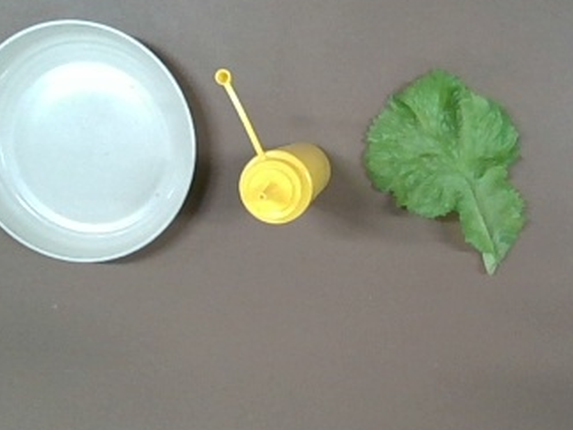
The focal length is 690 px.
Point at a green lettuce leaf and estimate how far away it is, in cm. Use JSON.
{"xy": [444, 149], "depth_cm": 56.0}
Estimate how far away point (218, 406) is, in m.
0.620
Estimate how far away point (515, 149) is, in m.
0.564
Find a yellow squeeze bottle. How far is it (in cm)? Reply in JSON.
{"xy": [283, 179], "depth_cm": 43.2}
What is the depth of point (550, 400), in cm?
60.2
